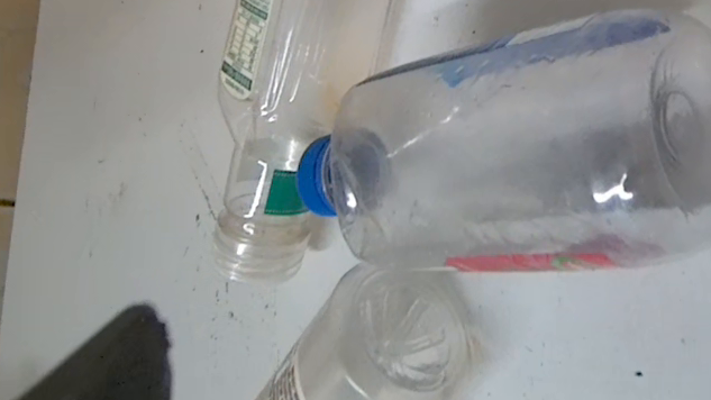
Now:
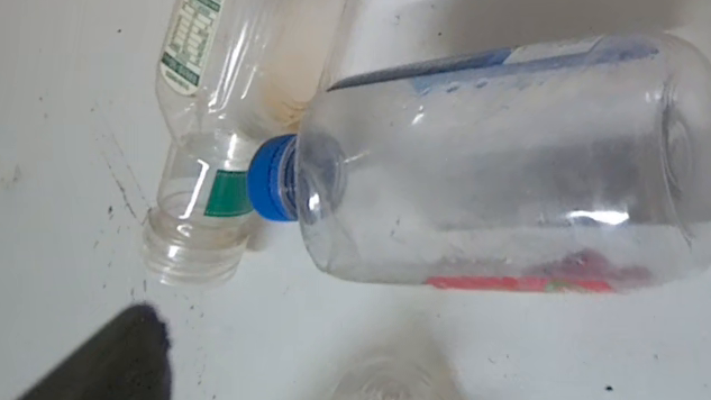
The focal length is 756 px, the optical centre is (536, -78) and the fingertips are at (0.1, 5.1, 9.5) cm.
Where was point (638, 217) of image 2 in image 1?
[640, 194]
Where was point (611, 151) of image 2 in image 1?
[610, 127]
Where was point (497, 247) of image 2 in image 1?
[508, 229]
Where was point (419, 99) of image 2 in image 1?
[434, 89]
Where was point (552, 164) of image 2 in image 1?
[557, 144]
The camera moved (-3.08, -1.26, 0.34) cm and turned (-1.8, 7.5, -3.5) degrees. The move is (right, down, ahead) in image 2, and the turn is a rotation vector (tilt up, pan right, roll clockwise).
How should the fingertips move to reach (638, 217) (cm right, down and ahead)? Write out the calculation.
Match in image 1: (640, 194)
Lens distortion: small
Without the rotation = (640, 194) rotated by (1.8, -7.5, 3.5) degrees = (524, 168)
Parallax in x = 524 - 638 = -114 px
Pixels from centre = 524 - 536 = -12 px
Depth = (focal length * move right - pixels from centre * move ahead) / parallax = (756 * (-3.08) - (-12) * 0.34) / (-114) = (-2328.48 - (-4.08)) / (-114) = -2324.4 / (-114) = 20.4 cm
Right of the camera ~ 2.8 cm
Down from the camera ~ 7.4 cm
From the fingertips = (right, down, depth) - fingertips = (2.8, 7.4, 20.4) - (0.1, 5.1, 9.5) = (2.7, 2.3, 10.9) cm
Between the fingers? no
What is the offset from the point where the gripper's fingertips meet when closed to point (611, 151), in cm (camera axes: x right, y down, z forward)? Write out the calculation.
Match in image 1: (610, 127)
Lens distortion: small
Without the rotation = (610, 127) rotated by (1.8, -7.5, 3.5) degrees = (499, 102)
Parallax in x = 499 - 611 = -112 px
Pixels from centre = 499 - 536 = -37 px
Depth = (focal length * move right - pixels from centre * move ahead) / parallax = (756 * (-3.08) - (-37) * 0.34) / (-112) = (-2328.48 - (-12.58)) / (-112) = -2315.9 / (-112) = 20.7 cm
Right of the camera ~ 2.1 cm
Down from the camera ~ 5.8 cm
From the fingertips = (right, down, depth) - fingertips = (2.1, 5.8, 20.7) - (0.1, 5.1, 9.5) = (2.0, 0.7, 11.2) cm
Between the fingers? no
